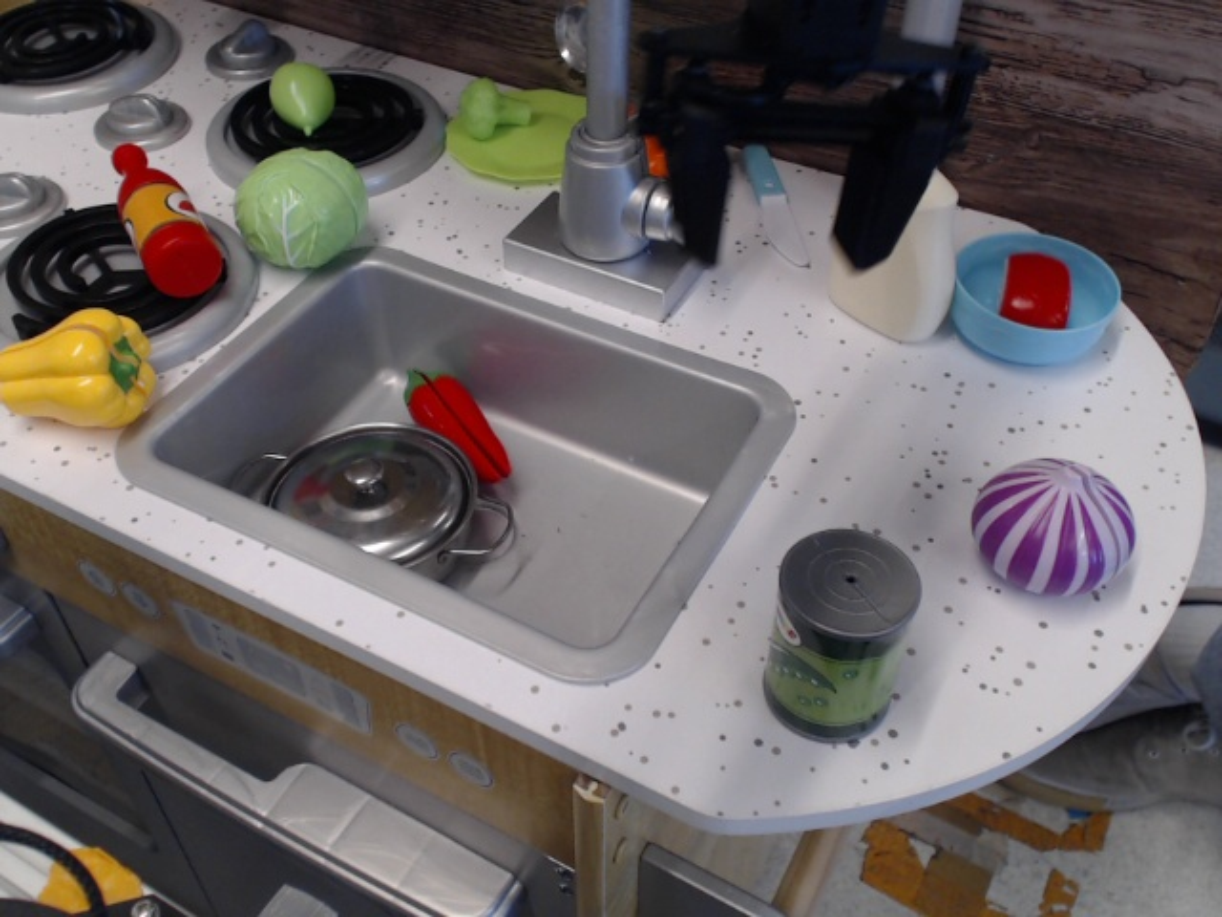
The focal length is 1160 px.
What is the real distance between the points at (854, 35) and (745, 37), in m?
0.032
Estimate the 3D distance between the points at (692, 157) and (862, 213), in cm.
6.7
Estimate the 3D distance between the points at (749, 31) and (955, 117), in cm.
6.8
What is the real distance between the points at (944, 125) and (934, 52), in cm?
2.1
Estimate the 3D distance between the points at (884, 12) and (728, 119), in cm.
5.1
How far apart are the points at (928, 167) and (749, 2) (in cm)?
7.3
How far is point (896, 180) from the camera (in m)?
0.349
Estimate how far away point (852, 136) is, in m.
0.348
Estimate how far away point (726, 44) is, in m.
0.328
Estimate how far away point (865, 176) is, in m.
0.365
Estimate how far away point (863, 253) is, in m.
0.368
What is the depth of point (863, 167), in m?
0.367
